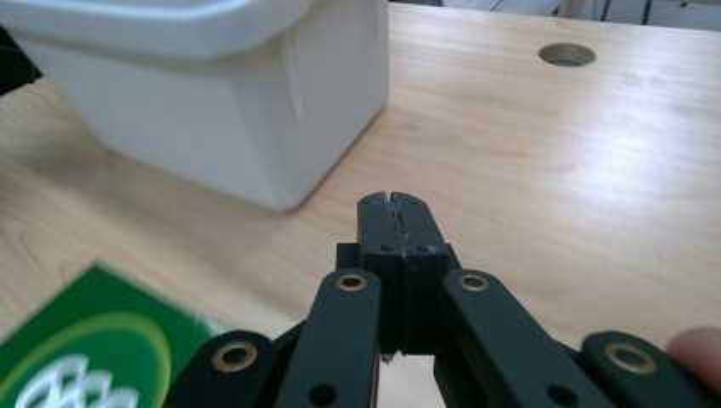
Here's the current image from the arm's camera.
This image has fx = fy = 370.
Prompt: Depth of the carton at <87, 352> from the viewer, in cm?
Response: Around 11.3 centimetres

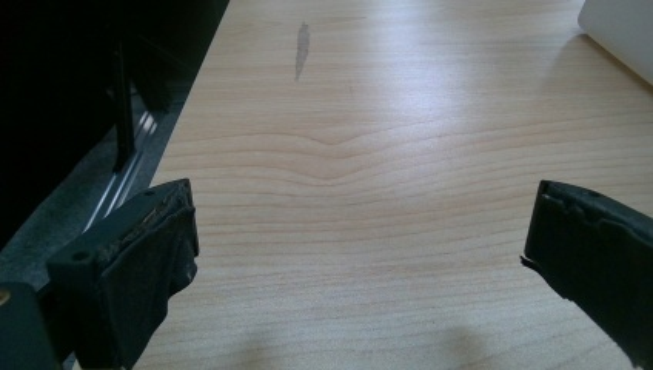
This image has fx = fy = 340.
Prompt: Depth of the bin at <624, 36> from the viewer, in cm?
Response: Around 20.7 centimetres

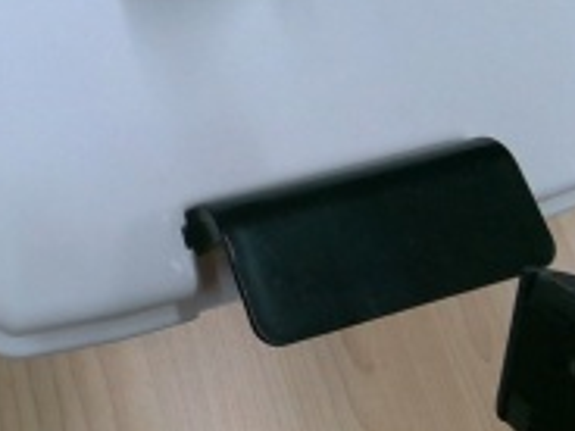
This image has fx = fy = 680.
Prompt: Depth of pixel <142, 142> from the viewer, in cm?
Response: Around 13.6 centimetres

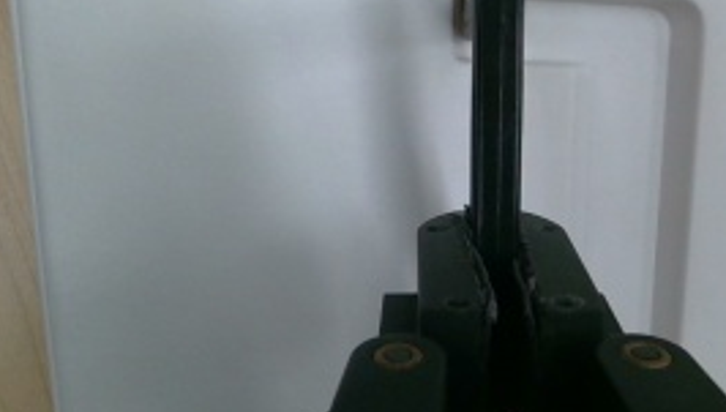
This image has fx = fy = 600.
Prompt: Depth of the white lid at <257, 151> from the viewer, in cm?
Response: Around 17.9 centimetres

